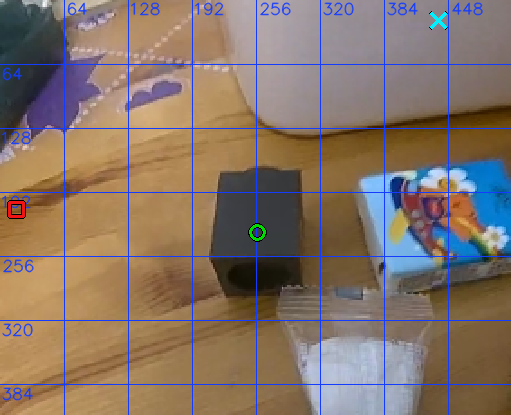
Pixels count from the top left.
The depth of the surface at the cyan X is 7.5 in.
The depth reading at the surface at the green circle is 7.5 in.
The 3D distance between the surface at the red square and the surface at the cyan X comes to 8.0 in.
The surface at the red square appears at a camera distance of 9.6 in.
